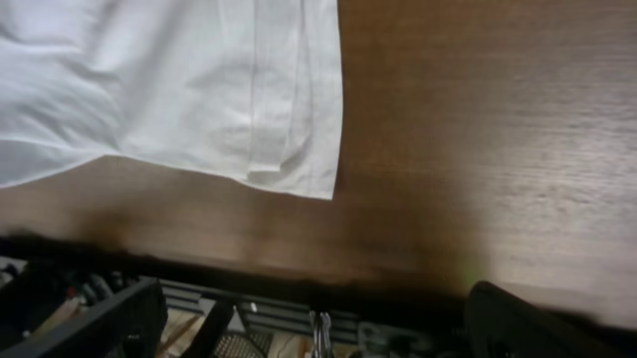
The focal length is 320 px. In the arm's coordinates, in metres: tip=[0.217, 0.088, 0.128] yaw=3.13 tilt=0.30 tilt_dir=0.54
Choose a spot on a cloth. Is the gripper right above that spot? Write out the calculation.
Cloth: pixel (191, 85)
Where the gripper would land: (372, 117)
Gap right in the image ≈ -0.129 m
Gap up in the image ≈ 0.010 m
Image right, in the arm's axes = (cos(yaw), sin(yaw)) = (cos(3.13), sin(3.13)) = (-1.000, 0.012)
Image up, in the arm's axes = (-sin(yaw), cos(yaw)) = (-0.012, -1.000)
Move = gap right × image right + gap up × image up = -0.129 × (-1.000, 0.012) + 0.010 × (-0.012, -1.000) = (0.129, -0.012) m
Target = tip + move = (0.217, 0.088) + (0.129, -0.012) = (0.346, 0.076) m
Length of the move = √(0.129² + (-0.012)²) = 0.130 m
Lined up (within 0.02 m)? 0.130 ≥ 0.02, so no
